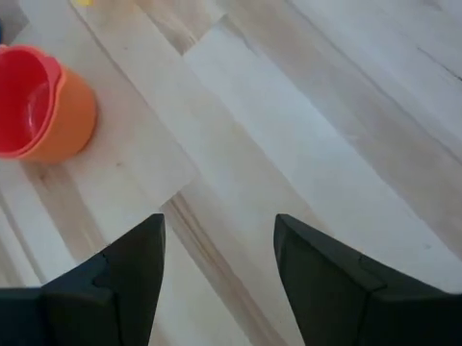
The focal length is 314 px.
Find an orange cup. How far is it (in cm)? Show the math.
Location: (67, 119)
Edge pixels: (10, 46), (25, 160)
Apparent size = √((25 − 10)² + (160 − 46)²) = 115 px
Real size ≈ 8.4 cm
Distance = focal length × real size / apparent size = 314 × 8.4 / 115 = 22.9 cm
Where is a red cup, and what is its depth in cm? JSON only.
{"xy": [19, 100], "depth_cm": 26.5}
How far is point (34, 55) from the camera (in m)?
0.217
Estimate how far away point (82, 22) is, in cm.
27.7
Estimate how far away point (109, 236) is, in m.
0.254
